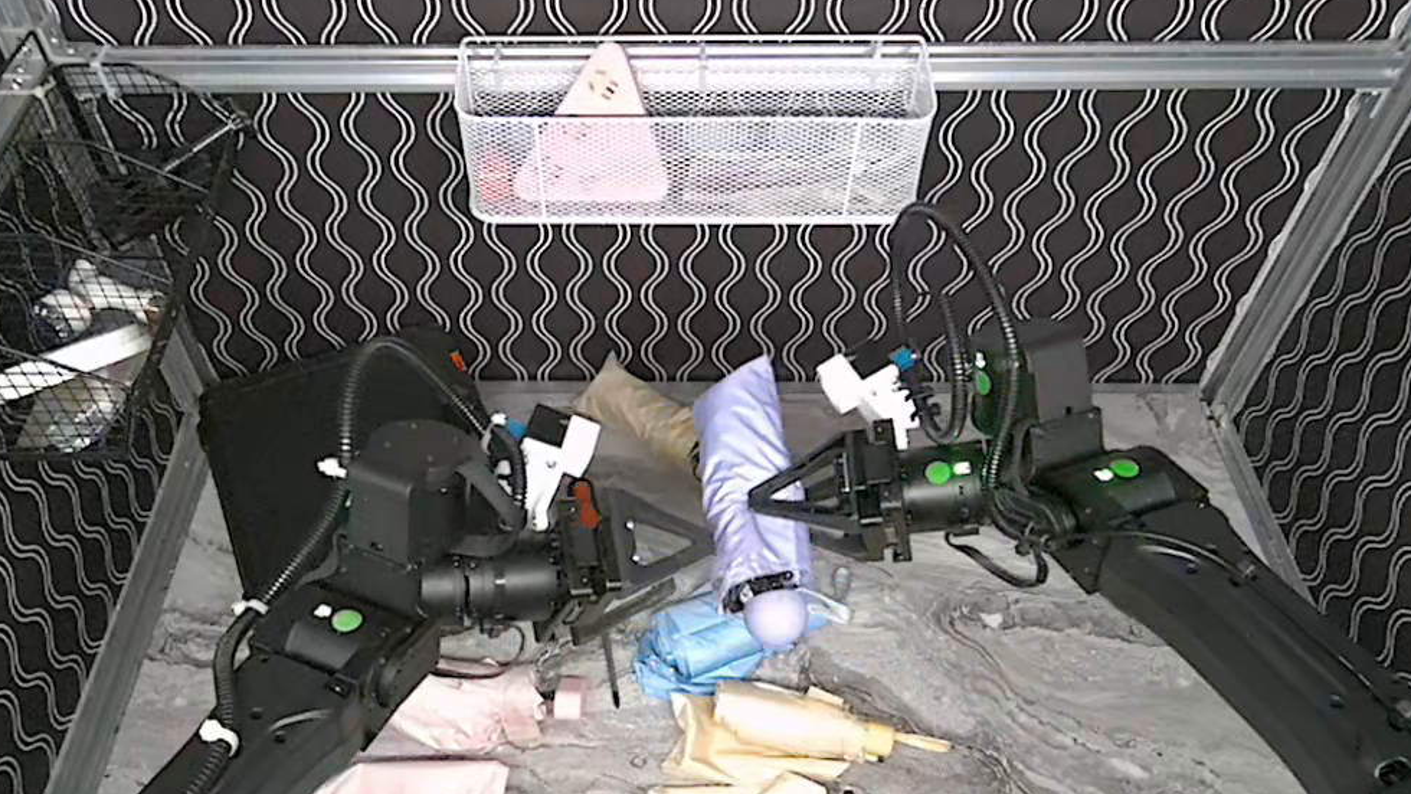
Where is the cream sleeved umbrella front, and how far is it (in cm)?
(750, 731), 91.9 cm
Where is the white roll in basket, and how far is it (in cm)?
(91, 324), 87.4 cm
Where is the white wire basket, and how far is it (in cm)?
(799, 153), 97.0 cm
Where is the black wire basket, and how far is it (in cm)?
(32, 311), 85.7 cm
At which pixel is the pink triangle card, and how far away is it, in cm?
(598, 147), 88.3 cm
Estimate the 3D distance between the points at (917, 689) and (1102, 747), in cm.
16.6
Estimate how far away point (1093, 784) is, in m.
0.928
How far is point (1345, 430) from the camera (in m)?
1.062
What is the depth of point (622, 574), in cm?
63.2
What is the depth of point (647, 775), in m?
0.938
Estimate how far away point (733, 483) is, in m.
0.727
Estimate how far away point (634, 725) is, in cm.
97.1
